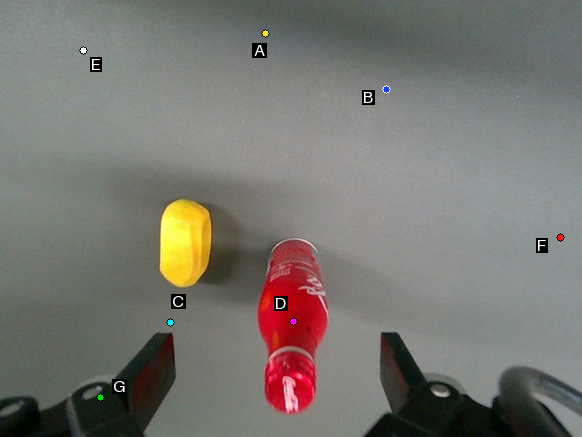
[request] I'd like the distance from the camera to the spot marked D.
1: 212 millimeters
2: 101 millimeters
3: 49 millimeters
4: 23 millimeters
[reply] 1
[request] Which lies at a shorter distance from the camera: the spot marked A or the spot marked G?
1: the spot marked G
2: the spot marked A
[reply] 1
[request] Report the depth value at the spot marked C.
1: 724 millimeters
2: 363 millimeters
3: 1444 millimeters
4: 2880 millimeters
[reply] 2
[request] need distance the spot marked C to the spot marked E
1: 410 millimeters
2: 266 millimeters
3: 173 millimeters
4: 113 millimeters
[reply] 2
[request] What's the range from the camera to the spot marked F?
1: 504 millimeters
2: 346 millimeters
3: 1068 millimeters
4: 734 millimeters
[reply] 2
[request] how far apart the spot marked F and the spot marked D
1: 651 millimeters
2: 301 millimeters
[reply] 2
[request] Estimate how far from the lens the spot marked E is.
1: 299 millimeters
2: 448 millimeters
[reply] 1
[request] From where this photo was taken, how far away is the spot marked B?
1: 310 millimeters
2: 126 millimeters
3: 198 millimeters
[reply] 1
